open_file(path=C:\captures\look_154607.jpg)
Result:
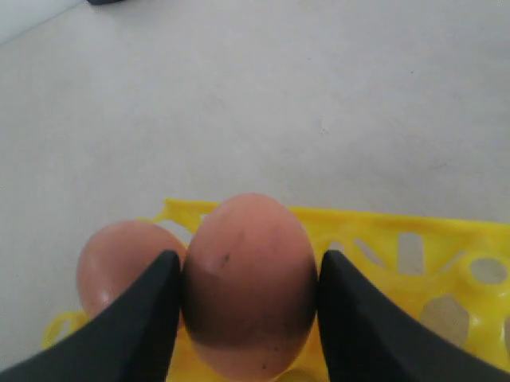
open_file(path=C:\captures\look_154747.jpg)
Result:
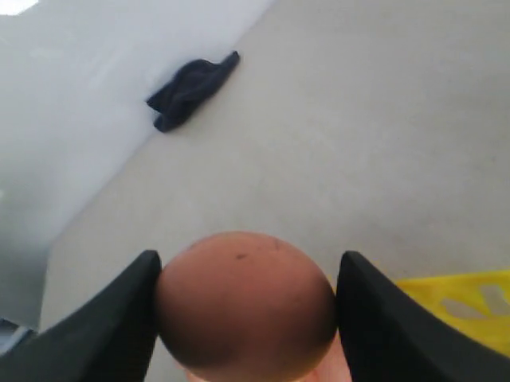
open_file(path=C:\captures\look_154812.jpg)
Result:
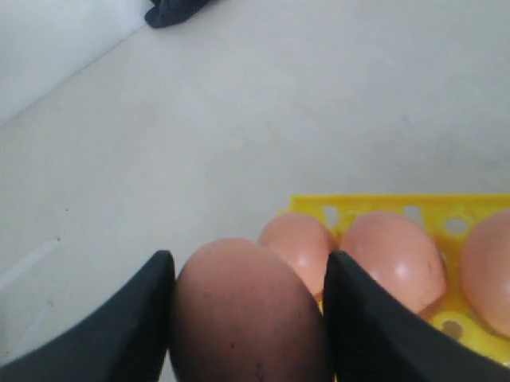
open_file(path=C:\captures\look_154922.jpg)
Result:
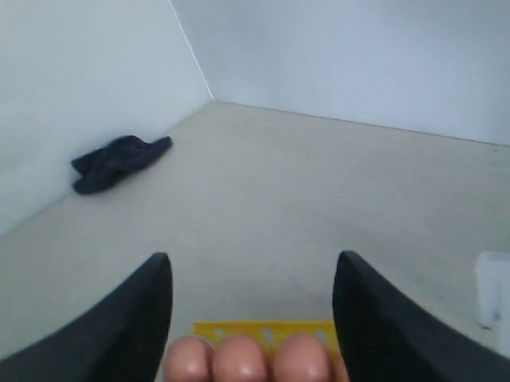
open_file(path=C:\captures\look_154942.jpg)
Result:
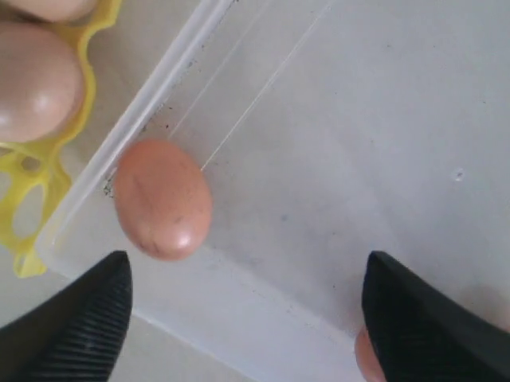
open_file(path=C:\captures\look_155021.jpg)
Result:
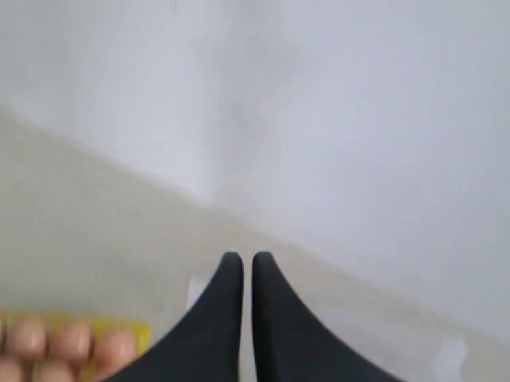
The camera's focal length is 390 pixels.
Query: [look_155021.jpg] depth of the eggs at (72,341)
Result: Looking through the camera, the eggs at (72,341) are about 43.7 centimeters away.
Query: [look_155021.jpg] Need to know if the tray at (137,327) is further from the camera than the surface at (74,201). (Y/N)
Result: N
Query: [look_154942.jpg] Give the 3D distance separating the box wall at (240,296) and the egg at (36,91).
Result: The distance of the box wall at (240,296) from the egg at (36,91) is about 15.9 centimeters.
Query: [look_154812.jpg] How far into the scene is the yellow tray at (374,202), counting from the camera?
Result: The distance from the camera to the yellow tray at (374,202) is 23.5 centimeters.
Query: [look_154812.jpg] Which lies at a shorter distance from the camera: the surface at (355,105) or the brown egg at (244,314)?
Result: Out of the surface at (355,105) and the brown egg at (244,314), closest to the camera is the brown egg at (244,314).
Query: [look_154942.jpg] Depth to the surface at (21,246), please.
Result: The camera is separated from the surface at (21,246) by 17.8 centimeters.
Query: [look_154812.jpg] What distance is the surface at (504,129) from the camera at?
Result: The surface at (504,129) lies at roughly 25.9 centimeters from the camera.
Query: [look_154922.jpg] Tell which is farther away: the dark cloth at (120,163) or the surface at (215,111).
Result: Comparing the surface at (215,111) and the dark cloth at (120,163), the more distant object is the surface at (215,111).
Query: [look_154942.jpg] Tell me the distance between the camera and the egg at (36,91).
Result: The camera is separated from the egg at (36,91) by 13.4 centimeters.
